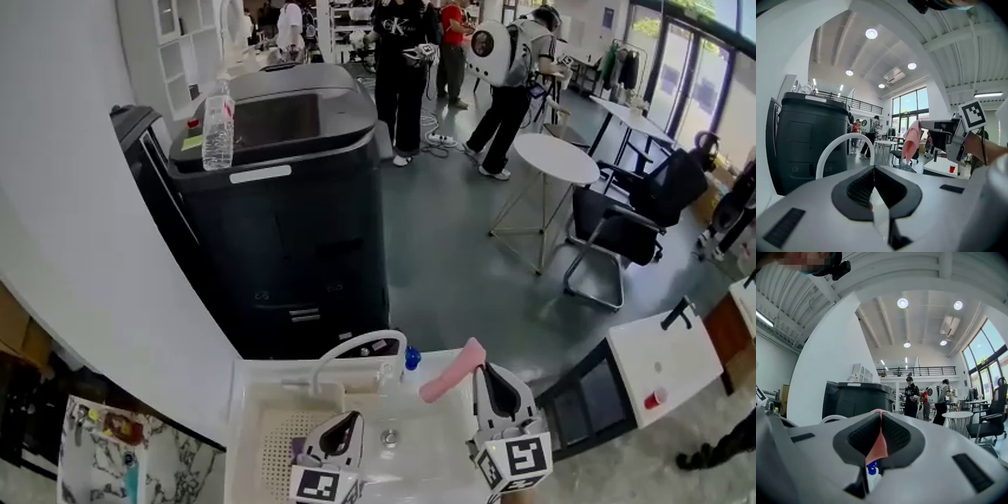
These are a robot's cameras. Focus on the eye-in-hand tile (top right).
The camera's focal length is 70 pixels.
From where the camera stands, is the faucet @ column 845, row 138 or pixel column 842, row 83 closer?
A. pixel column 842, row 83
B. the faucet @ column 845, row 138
B
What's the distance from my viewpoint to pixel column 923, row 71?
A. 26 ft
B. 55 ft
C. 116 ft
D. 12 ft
D
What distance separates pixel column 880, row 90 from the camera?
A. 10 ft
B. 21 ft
B
